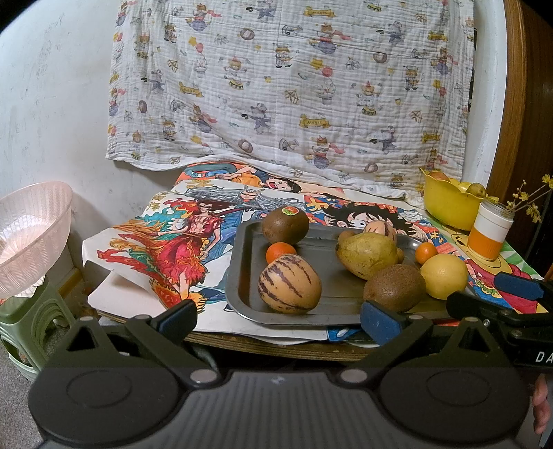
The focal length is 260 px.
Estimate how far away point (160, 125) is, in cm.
55.7
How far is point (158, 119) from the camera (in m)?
0.550
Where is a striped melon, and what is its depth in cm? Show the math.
Position in the image: (289, 284)
Edges: (268, 264), (312, 309)
Apparent span = sqrt((312 - 268)**2 + (309 - 264)**2) = 63 px
Physical span ~ 5.1 cm
Distance from the camera = focal length * physical span / apparent span = 260 * 5.1 / 63 = 21.0 cm
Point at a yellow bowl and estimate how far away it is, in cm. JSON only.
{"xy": [446, 207], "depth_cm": 47.6}
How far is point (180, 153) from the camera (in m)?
0.597
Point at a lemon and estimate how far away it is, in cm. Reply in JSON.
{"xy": [443, 275], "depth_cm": 24.1}
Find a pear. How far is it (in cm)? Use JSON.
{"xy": [367, 255], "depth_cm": 26.5}
